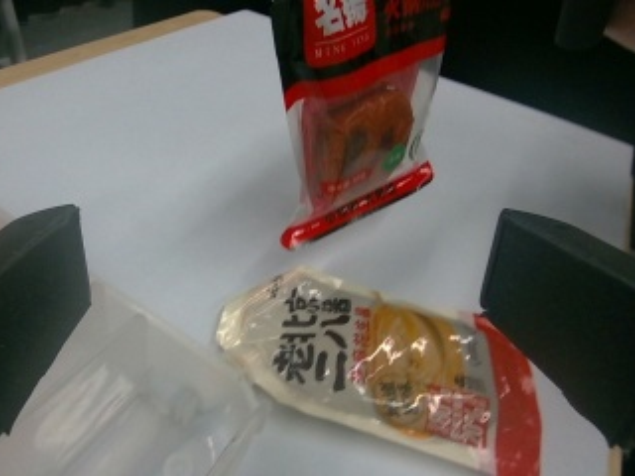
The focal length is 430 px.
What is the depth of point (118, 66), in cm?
44.7
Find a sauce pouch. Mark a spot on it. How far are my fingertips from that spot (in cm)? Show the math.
Where the fingertips would meet: pixel (294, 245), depth ~ 11.2 cm
Sauce pouch: pixel (409, 371), depth ~ 21.3 cm
Ahead = object depth - fingertip depth = 21.3 - 11.2 = 10.1 cm
Right of the fingertips ~ 6.6 cm
Down from the fingertips ~ 6.4 cm
Total distance = sqrt(ahead**2 + right**2 + down**2) = sqrt(10.1**2 + 6.6**2 + 6.4**2) = 13.7 cm
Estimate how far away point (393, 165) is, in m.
0.27
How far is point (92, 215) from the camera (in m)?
0.29
